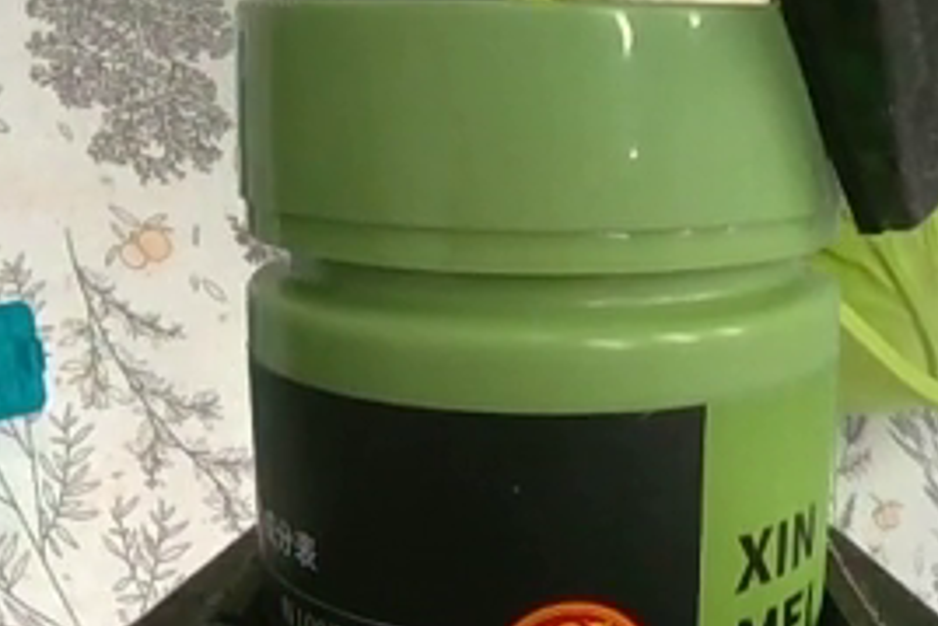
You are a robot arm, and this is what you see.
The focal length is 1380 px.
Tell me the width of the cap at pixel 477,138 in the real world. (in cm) approximately 1.7 cm
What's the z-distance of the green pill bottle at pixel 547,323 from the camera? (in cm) approximately 9.3 cm
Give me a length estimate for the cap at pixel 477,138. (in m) approximately 0.041 m
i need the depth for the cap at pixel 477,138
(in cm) approximately 9.0 cm
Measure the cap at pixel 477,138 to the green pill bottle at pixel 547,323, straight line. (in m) approximately 0.013 m
